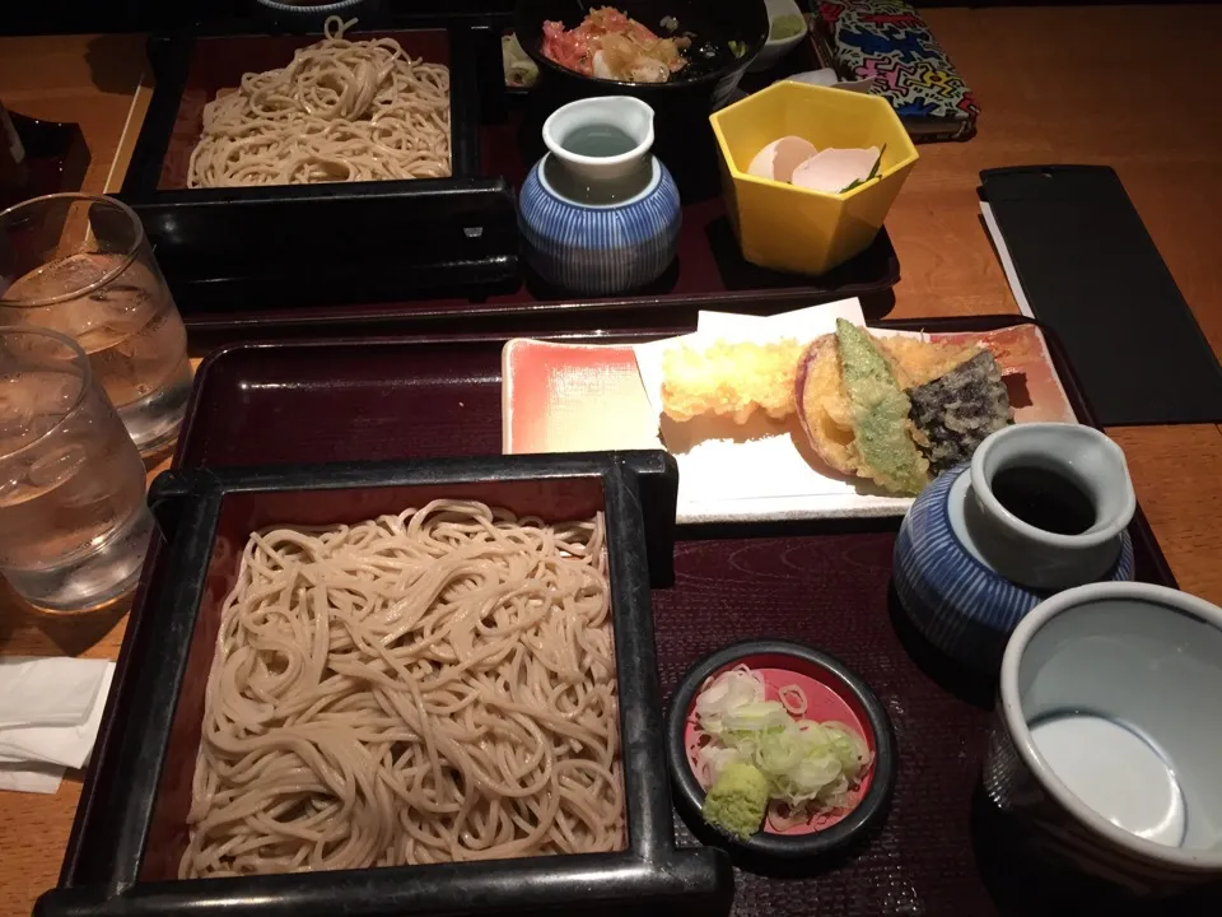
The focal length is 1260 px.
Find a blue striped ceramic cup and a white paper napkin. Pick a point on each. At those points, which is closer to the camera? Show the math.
Blue striped ceramic cup: at (1004, 549), depth ≈ 45.9 cm
White paper napkin: at (760, 442), depth ≈ 56.7 cm
Depths: 45.9 < 56.7
Closer to the camera: blue striped ceramic cup
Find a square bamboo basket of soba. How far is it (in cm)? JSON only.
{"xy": [322, 164], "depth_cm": 67.6}
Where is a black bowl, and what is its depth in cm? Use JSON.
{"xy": [839, 690], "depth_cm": 48.0}
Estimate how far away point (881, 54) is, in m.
0.762
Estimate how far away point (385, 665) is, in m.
0.476
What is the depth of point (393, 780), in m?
0.450
